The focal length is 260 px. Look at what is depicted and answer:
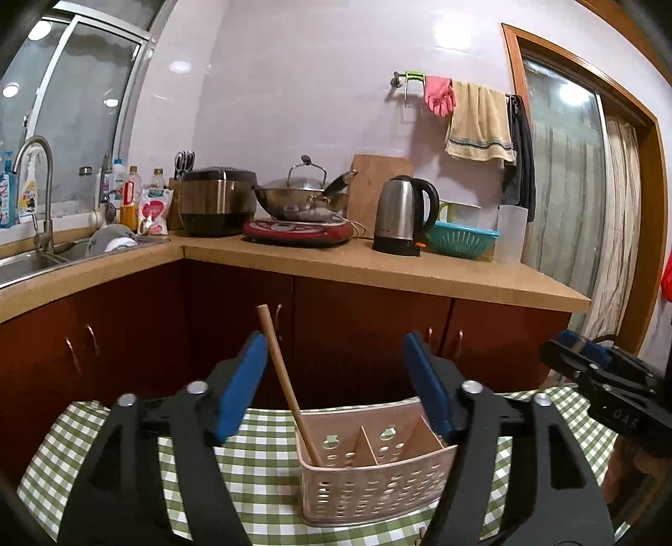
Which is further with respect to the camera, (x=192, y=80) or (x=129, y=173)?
(x=192, y=80)

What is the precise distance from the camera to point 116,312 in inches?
17.10

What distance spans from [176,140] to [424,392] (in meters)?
1.533

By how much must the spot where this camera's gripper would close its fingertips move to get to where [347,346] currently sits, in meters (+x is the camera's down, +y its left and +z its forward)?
(0.144, -0.028, 0.472)

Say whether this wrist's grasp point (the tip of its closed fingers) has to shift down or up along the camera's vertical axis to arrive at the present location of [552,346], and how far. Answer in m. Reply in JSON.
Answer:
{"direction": "down", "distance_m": 0.019}

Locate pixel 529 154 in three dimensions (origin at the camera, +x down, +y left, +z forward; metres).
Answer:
(-0.480, -0.791, 0.761)

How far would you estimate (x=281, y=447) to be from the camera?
289 millimetres

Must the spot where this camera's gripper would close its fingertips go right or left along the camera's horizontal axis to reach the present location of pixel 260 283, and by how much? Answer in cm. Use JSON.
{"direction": "left", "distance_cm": 18.6}

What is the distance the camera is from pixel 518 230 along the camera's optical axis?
738 millimetres

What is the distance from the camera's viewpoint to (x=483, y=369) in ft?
1.784

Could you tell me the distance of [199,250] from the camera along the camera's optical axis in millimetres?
636

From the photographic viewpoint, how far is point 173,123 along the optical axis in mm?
1016

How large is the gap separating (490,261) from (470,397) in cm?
89.8

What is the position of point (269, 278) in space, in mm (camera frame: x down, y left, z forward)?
(16, 162, 611)

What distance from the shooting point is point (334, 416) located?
0.196 m

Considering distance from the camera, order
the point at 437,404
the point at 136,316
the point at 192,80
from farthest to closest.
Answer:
the point at 192,80 → the point at 136,316 → the point at 437,404

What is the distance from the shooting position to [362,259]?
2.043 feet

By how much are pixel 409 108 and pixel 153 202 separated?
1115 millimetres

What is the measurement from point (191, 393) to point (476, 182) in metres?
1.163

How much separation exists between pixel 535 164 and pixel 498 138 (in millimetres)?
564

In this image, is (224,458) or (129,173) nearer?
(224,458)

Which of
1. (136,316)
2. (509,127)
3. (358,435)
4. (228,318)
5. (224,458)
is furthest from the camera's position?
(509,127)

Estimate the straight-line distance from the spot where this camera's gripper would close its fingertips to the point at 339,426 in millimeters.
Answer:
123

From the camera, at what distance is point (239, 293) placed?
25.29 inches

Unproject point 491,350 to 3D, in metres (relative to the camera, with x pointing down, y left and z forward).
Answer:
(0.193, -0.378, 0.529)

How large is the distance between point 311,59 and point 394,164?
0.707 metres

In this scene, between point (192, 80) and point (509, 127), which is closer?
point (509, 127)
